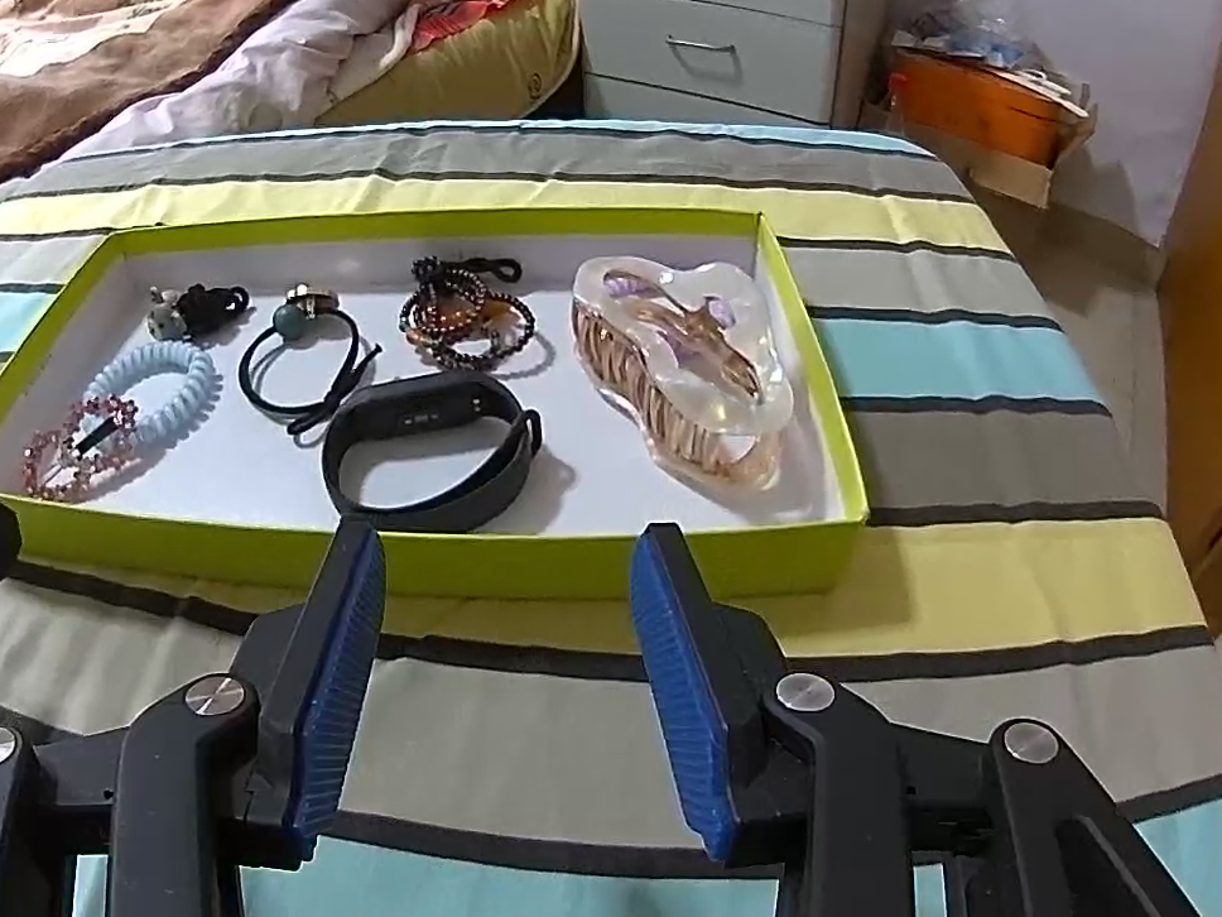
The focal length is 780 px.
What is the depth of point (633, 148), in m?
0.401
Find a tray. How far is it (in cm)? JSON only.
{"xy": [216, 532], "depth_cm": 18.8}
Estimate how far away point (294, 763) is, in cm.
7.0
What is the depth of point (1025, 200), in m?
0.947
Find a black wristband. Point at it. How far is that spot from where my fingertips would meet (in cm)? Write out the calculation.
Where the fingertips would meet: at (508, 566), depth ~ 12.9 cm
Black wristband: at (461, 395), depth ~ 24.1 cm
Ahead = object depth - fingertip depth = 24.1 - 12.9 = 11.2 cm
Right of the fingertips ~ -1.4 cm
Down from the fingertips ~ -2.3 cm
Total distance = sqrt(ahead**2 + right**2 + down**2) = sqrt(11.2**2 + (-1.4)**2 + (-2.3)**2) = 11.5 cm
